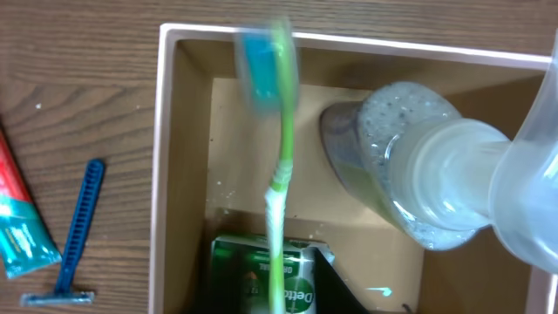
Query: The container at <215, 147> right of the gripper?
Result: no
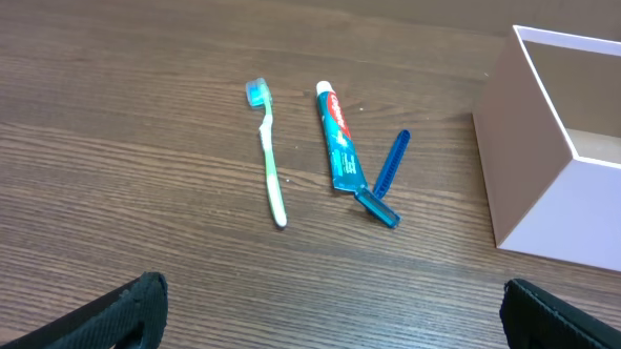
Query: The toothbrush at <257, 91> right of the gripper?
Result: no
